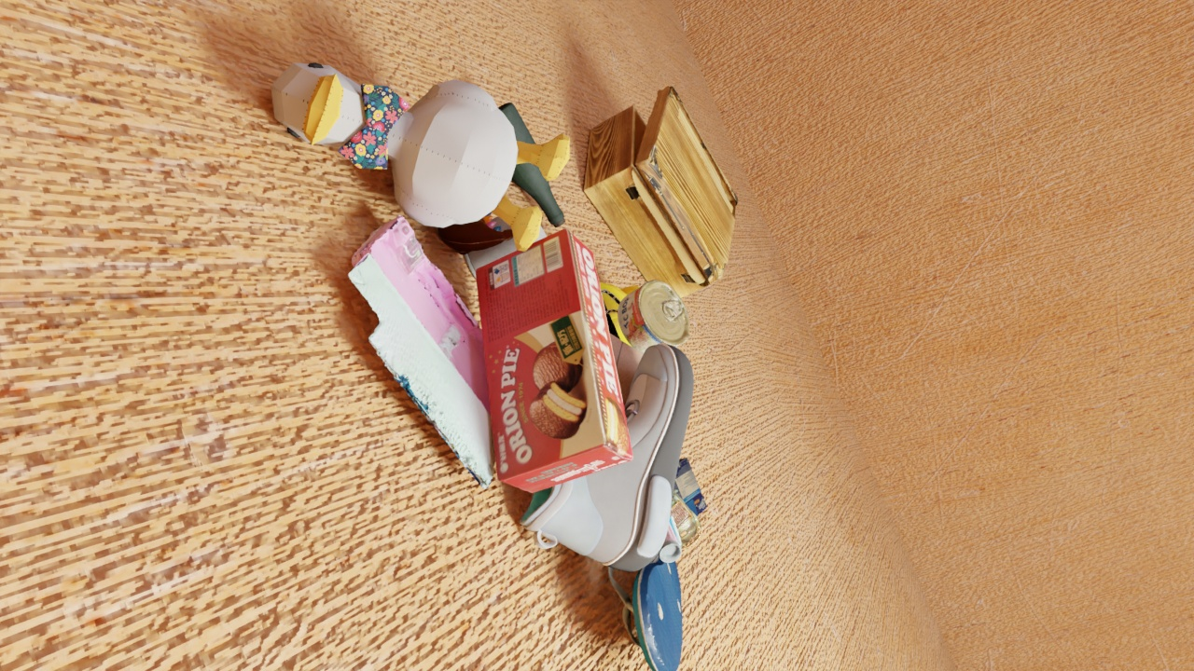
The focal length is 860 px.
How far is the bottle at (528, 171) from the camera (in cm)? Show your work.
Endpoints: (505, 103), (555, 226)
Real size ≈ 17.6 cm
Size in pixels = √((555 − 505)² + (226 − 103)²) = 133 px
Distance = focal length × real size ÷ size in pixels = 860 × 17.6 ÷ 133 = 113.8 cm
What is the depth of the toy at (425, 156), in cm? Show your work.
Endpoints: (272, 87), (568, 161)
Real size ≈ 29.0 cm
Size in pixels = √((568 − 272)² + (161 − 87)²) = 305 px
Distance = focal length × real size ÷ size in pixels = 860 × 29.0 ÷ 305 = 81.8 cm
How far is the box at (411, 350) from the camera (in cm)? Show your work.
Endpoints: (351, 257), (492, 462)
Real size ≈ 22.9 cm
Size in pixels = √((492 − 351)² + (462 − 257)²) = 249 px
Distance = focal length × real size ÷ size in pixels = 860 × 22.9 ÷ 249 = 79.1 cm
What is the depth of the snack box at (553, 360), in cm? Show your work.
Endpoints: (534, 242), (575, 479)
Real size ≈ 23.3 cm
Size in pixels = √((575 − 534)² + (479 − 242)²) = 241 px
Distance = focal length × real size ÷ size in pixels = 860 × 23.3 ÷ 241 = 83.1 cm
